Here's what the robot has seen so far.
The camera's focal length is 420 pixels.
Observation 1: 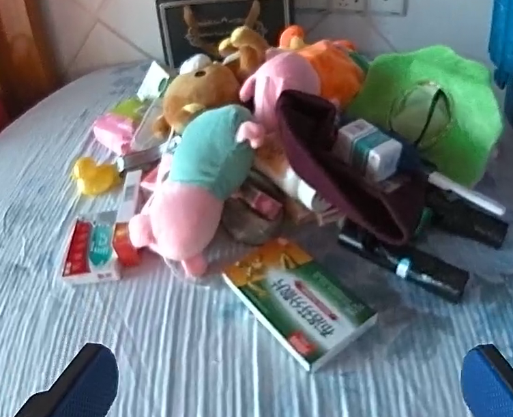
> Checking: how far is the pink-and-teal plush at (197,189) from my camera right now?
About 419mm.
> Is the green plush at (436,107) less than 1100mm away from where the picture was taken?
Yes.
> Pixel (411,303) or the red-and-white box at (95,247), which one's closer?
Pixel (411,303).
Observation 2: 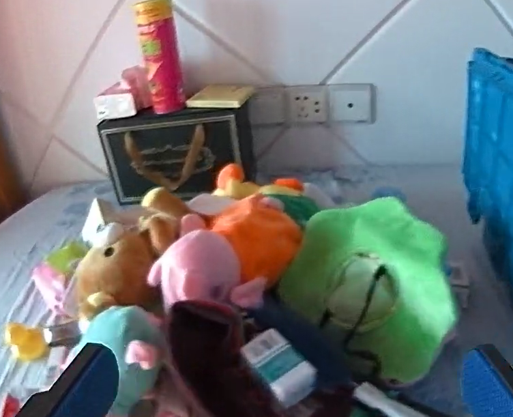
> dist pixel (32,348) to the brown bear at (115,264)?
About 209mm.
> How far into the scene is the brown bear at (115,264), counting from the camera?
About 450mm.
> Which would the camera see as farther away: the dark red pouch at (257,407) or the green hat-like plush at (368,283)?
The green hat-like plush.
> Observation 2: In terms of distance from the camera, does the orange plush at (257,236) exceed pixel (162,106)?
No.
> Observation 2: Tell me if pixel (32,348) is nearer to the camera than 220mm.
No.
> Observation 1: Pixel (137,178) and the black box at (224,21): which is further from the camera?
The black box at (224,21).
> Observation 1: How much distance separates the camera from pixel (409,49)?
About 892mm.
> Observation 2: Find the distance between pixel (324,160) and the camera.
About 870mm.
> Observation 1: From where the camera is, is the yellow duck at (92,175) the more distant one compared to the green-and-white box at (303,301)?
Yes.
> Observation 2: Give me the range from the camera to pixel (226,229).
About 461mm.
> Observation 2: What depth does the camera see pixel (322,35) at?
About 736mm.
